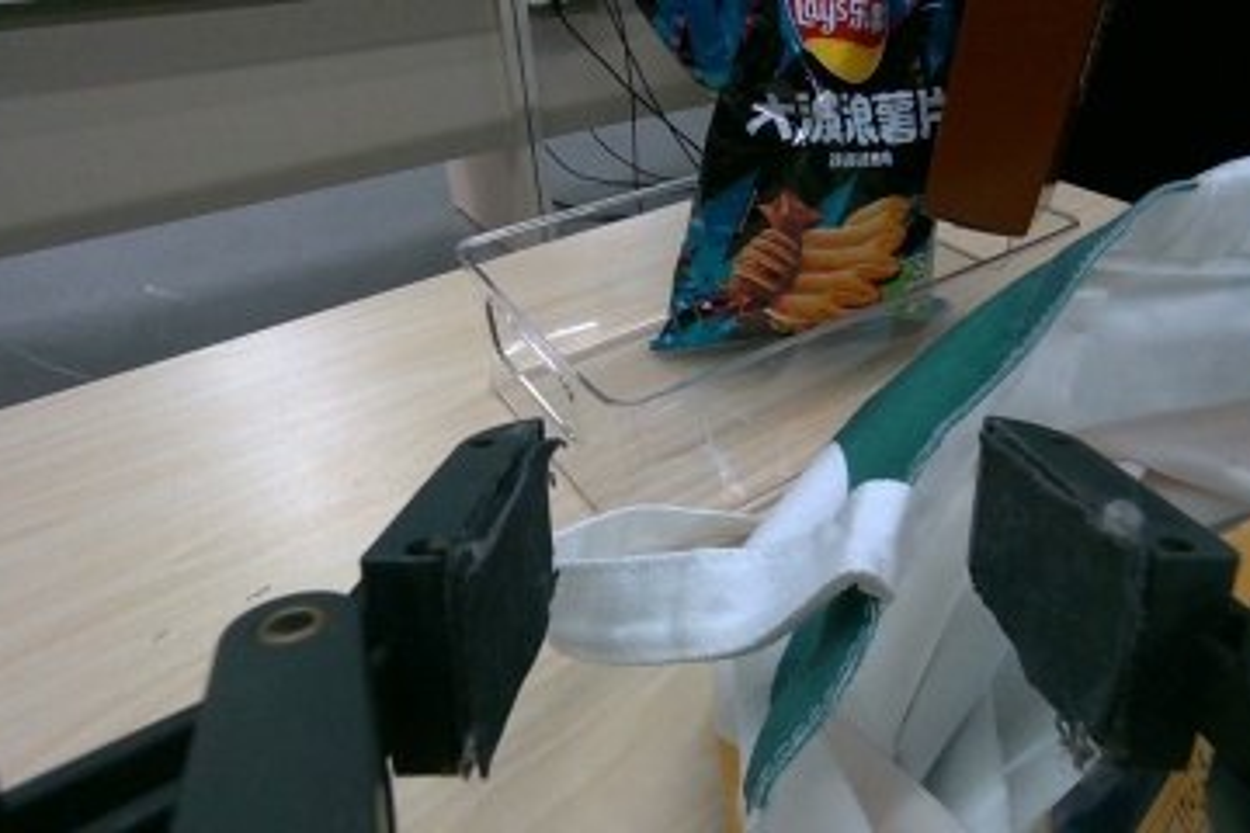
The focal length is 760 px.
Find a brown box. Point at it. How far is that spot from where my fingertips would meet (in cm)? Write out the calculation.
Where the fingertips would meet: at (768, 467), depth ≈ 11.4 cm
Brown box: at (1029, 39), depth ≈ 29.2 cm
Forward = object depth - fingertip depth = 29.2 - 11.4 = 17.8 cm
Right of the fingertips ≈ 11.7 cm
Down from the fingertips ≈ -15.5 cm
Total distance = sqrt(forward^2 + right^2 + down^2) = sqrt(17.8^2 + 11.7^2 + (-15.5)^2) = 26.3 cm
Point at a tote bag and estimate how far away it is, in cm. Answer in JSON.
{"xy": [1217, 338], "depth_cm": 25.1}
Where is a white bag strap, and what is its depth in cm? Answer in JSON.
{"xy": [664, 598], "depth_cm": 16.4}
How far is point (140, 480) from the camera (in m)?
0.333
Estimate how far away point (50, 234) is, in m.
1.196
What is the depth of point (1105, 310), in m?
0.246
